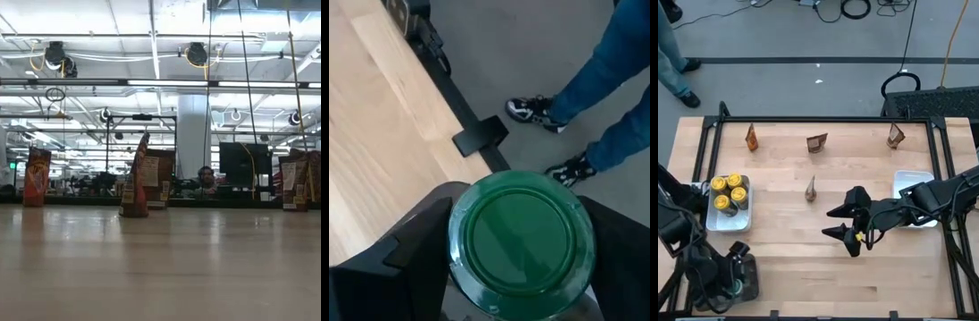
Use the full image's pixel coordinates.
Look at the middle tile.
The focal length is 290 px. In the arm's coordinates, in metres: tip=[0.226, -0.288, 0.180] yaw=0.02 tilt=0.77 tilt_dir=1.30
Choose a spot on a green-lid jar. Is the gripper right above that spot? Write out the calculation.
Green-lid jar: at (521, 240)
Spot straight below the gripper: (510, 214)
Offset right in the picture ≈ -0.006 m (measured in the arm's xy plane; from this camera angle, the point appears right of the landing spot)
Offset up in the picture ≈ -0.013 m
Picture right, in the arm's axes = (cos(yaw), sin(yaw)) = (cos(0.02), sin(0.02)) = (1.000, 0.020)
Picture up, in the arm's axes = (-sin(yaw), cos(yaw)) = (-0.020, 1.000)
Move = offset right * picture right + offset up * picture up = -0.006 * (1.000, 0.020) + (-0.013) * (-0.020, 1.000) = (-0.006, -0.013) m
Goal = tip + move = (0.226, -0.288) + (-0.006, -0.013) = (0.220, -0.301) m
Distance to move = sqrt((-0.006)^2 + (-0.013)^2) = 0.014 m
Lined up (within 0.02 m)? 0.014 < 0.02, so yes
